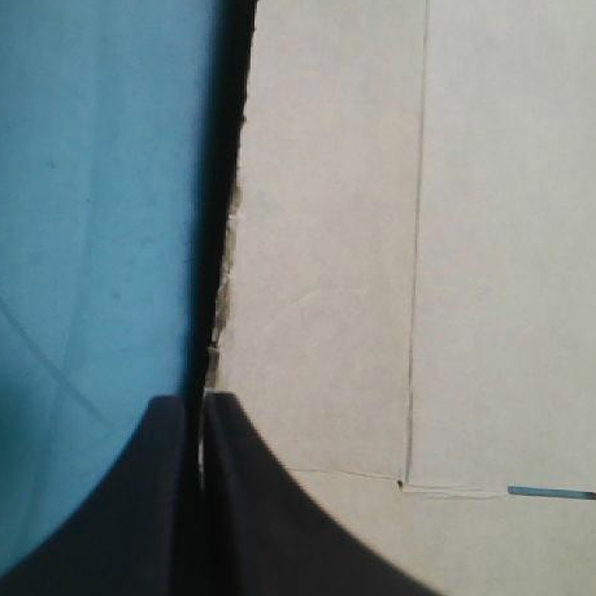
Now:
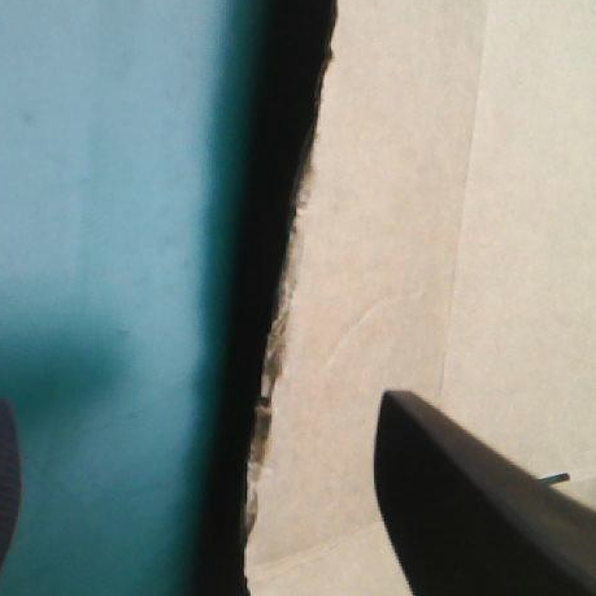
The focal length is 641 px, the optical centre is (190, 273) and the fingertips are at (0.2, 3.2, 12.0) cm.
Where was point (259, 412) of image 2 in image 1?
[210, 351]
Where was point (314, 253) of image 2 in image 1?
[246, 245]
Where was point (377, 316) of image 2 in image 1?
[317, 299]
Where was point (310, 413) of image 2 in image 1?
[256, 359]
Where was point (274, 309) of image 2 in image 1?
[219, 281]
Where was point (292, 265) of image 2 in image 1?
[228, 251]
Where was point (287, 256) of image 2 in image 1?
[224, 245]
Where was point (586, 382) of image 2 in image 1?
out of view
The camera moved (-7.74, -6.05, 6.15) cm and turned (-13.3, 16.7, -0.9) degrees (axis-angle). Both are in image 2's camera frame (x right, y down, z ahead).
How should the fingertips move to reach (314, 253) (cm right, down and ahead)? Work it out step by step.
Same point in image 1: (246, 245)
Lens distortion: small
Corrected for the turn = (246, 245) rotated by (13.3, -16.7, 0.9) degrees = (57, 88)
Shift in x = 57 − 314 = -257 px
Pixels from centre = 57 − 190 = -133 px
Depth = (focal length × move right − pixels from centre × move ahead) ÷ shift = (641 × (-7.74) − (-133) × 6.15) ÷ (-257) = (-4961.34 − (-817.95)) ÷ (-257) = -4143.39 ÷ (-257) = 16.1 cm
Right of the camera = (x − centre x) × depth ÷ focal length = (314 − 190) × 16.1 ÷ 641 = 3.1 cm
Down from the camera = (y − centre y) × depth ÷ focal length = (253 − 273) × 16.1 ÷ 641 = -0.5 cm
From the fingertips = (right, down, depth) − fingertips = (3.1, -0.5, 16.1) − (0.2, 3.2, 12.0) = (2.9, -3.7, 4.1) cm
Between the fingers? no
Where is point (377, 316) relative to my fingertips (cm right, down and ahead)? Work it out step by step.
Same point in image 1: (317, 299)
Lens distortion: small
Corrected for the turn = (317, 299) rotated by (13.3, -16.7, 0.9) degrees = (129, 149)
Shift in x = 129 − 377 = -248 px
Pixels from centre = 129 − 190 = -61 px
Depth = (focal length × move right − pixels from centre × move ahead) ÷ shift = (641 × (-7.74) − (-61) × 6.15) ÷ (-248) = (-4961.34 − (-375.15)) ÷ (-248) = -4586.19 ÷ (-248) = 18.5 cm
Right of the camera = (x − centre x) × depth ÷ focal length = (377 − 190) × 18.5 ÷ 641 = 5.4 cm
Down from the camera = (y − centre y) × depth ÷ focal length = (316 − 273) × 18.5 ÷ 641 = 1.2 cm
From the fingertips = (right, down, depth) − fingertips = (5.4, 1.2, 18.5) − (0.2, 3.2, 12.0) = (5.2, -2.0, 6.5) cm
Between the fingers? no
